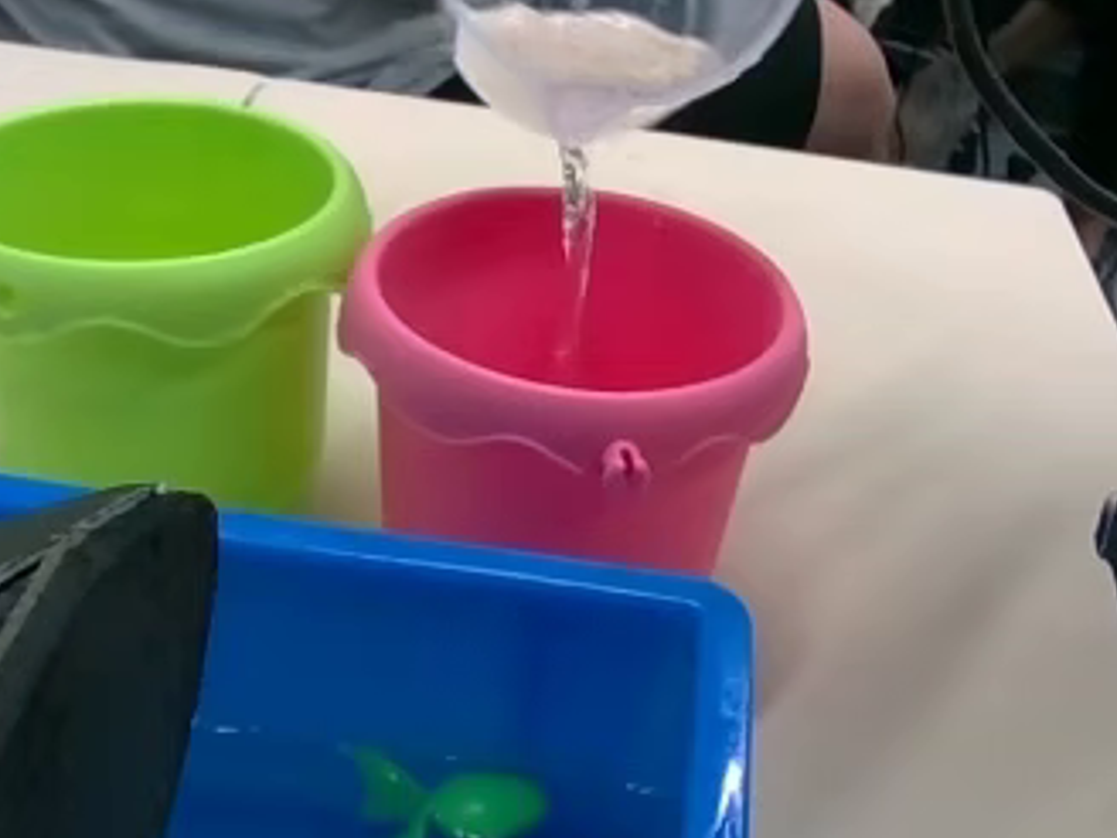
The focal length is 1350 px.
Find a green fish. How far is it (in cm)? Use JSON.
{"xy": [478, 809], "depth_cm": 28.7}
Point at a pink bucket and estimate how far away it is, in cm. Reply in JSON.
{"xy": [601, 451], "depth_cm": 30.6}
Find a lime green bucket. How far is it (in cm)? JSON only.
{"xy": [131, 321], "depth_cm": 31.6}
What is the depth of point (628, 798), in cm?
29.2
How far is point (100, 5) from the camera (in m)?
0.917
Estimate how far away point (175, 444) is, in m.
0.346
